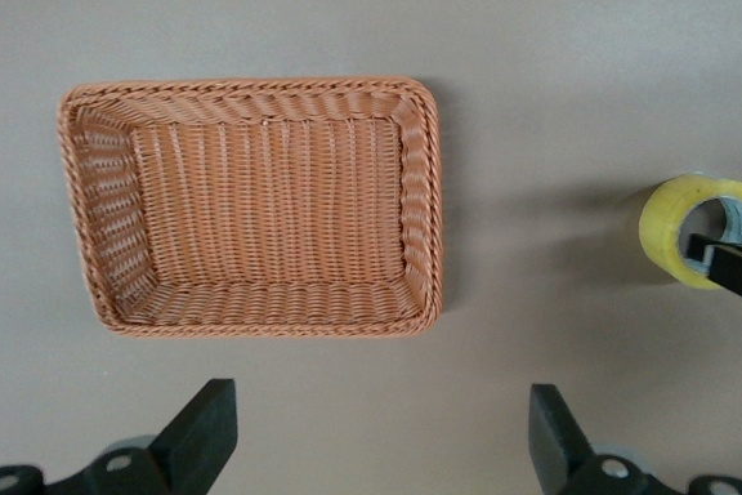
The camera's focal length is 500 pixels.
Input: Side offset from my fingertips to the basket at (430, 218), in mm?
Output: Right 24 mm.
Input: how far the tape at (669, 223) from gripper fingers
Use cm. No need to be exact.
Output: 41 cm.
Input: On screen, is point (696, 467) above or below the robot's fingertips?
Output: Below.
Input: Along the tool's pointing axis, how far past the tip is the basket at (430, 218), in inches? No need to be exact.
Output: 12 in.
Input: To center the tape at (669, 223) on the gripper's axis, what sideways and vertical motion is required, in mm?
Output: Right 253 mm, then up 33 mm.
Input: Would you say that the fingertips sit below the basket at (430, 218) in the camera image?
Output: Yes.
